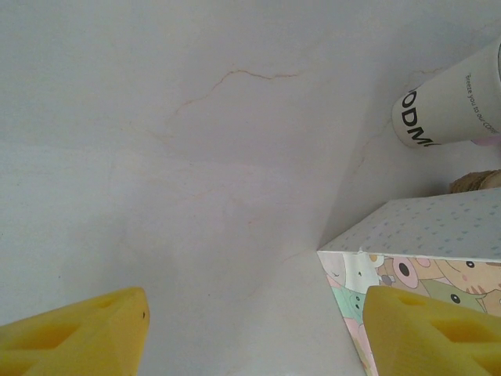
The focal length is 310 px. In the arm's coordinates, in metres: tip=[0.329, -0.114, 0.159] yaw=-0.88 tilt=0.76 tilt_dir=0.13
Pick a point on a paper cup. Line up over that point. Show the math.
Paper cup: at (450, 106)
Going straight down, the gripper lands at: (166, 269)
Offset right in the picture: about 0.234 m
Offset up in the picture: about 0.137 m
Picture right, in the arm's axes = (cos(yaw), sin(yaw)) = (cos(-0.88), sin(-0.88)) = (0.637, -0.771)
Picture up, in the arm's axes = (-sin(yaw), cos(yaw)) = (0.771, 0.637)
Move = offset right * picture right + offset up * picture up = 0.234 * (0.637, -0.771) + 0.137 * (0.771, 0.637) = (0.255, -0.093) m
Goal = tip + move = (0.329, -0.114) + (0.255, -0.093) = (0.584, -0.207) m
Length of the move = sqrt(0.255^2 + (-0.093)^2) = 0.271 m
Lined up before moving (within 0.02 m)? 0.271 >= 0.02, so no
